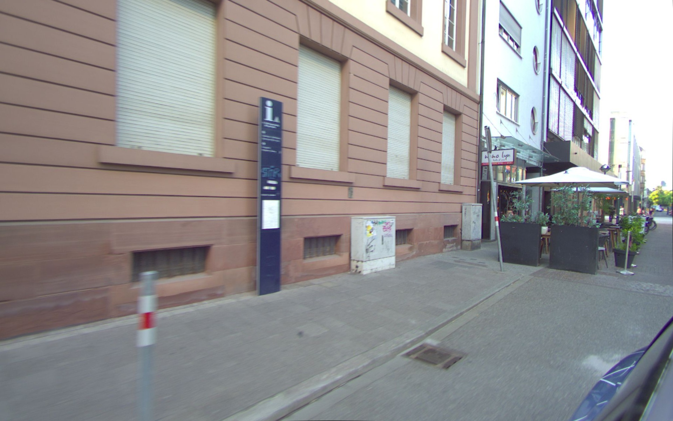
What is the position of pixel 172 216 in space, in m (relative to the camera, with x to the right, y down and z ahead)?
(-2.05, 0.12, 4.47)

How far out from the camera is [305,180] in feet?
20.0

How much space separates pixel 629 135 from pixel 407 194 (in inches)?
2805

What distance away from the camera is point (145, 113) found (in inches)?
172

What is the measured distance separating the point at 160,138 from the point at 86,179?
3.41 ft

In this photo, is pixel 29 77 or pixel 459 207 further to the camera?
pixel 459 207

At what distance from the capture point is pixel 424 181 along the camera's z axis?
359 inches

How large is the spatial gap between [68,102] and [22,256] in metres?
1.54

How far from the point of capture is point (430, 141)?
930 centimetres

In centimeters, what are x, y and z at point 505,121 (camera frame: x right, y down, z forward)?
(687, -325, 1376)

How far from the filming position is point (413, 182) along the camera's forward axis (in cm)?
858

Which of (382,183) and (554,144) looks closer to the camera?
(382,183)

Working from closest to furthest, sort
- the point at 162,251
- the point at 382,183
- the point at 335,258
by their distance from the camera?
the point at 162,251 → the point at 335,258 → the point at 382,183

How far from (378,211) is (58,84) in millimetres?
5759

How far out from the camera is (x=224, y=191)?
4.97m

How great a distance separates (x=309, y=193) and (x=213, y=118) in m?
1.99

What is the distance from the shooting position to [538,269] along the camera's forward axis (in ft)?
24.8

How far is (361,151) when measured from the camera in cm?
716

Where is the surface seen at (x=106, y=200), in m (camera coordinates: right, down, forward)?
(-2.53, -0.07, 3.90)

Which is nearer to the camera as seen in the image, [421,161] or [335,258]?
[335,258]

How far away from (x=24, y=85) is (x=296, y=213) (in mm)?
3724

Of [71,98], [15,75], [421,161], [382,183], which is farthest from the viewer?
[421,161]

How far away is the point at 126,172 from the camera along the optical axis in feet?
13.3
